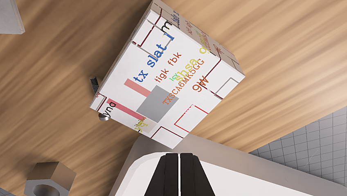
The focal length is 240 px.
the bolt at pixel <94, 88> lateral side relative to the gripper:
left
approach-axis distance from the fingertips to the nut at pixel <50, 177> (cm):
5.6
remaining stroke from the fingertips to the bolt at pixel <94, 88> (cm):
6.8
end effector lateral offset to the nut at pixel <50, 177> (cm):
left: 11.5
